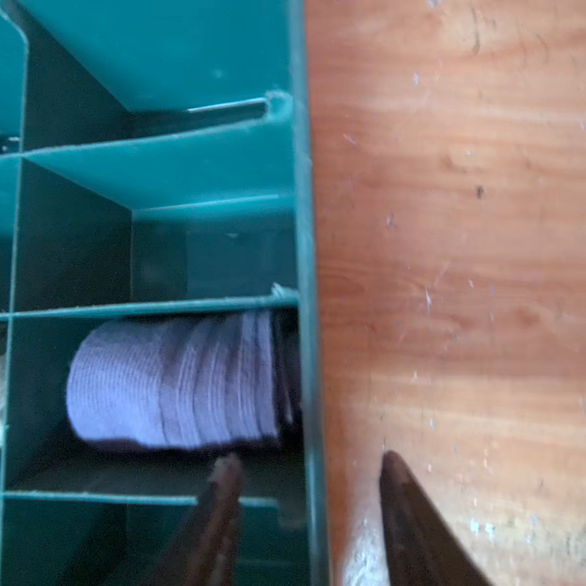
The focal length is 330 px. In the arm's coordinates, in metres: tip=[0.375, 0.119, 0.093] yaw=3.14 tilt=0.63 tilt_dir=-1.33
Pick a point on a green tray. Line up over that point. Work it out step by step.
Green tray: at (136, 174)
Spot straight below the gripper: (310, 472)
Offset right in the picture ≈ -0.082 m
Offset up in the picture ≈ 0.103 m
Picture right, in the arm's axes = (cos(yaw), sin(yaw)) = (cos(3.14), sin(3.14)) = (-1.000, 0.002)
Picture up, in the arm's axes = (-sin(yaw), cos(yaw)) = (-0.002, -1.000)
Move = offset right × picture right + offset up × picture up = -0.082 × (-1.000, 0.002) + 0.103 × (-0.002, -1.000) = (0.082, -0.103) m
Goal = tip + move = (0.375, 0.119) + (0.082, -0.103) = (0.457, 0.016) m
Length of the move = √(0.082² + (-0.103)²) = 0.132 m
Lined up before moving (within 0.02 m)? 0.132 ≥ 0.02, so no
